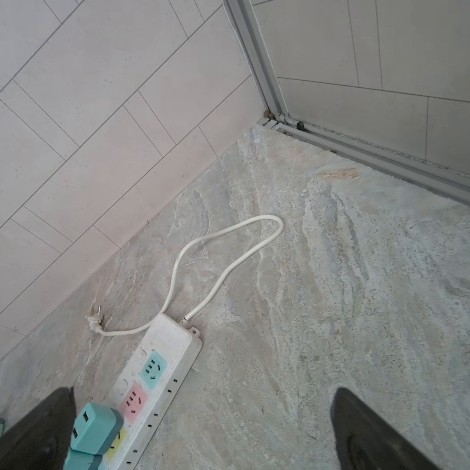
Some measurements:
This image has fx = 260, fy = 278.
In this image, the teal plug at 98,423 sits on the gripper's left.
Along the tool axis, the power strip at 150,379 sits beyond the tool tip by 177 mm.
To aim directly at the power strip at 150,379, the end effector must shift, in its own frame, down.
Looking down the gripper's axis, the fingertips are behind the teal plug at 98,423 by 125 mm.
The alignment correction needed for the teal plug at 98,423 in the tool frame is 116 mm to the left and 215 mm down.
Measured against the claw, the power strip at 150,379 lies left.
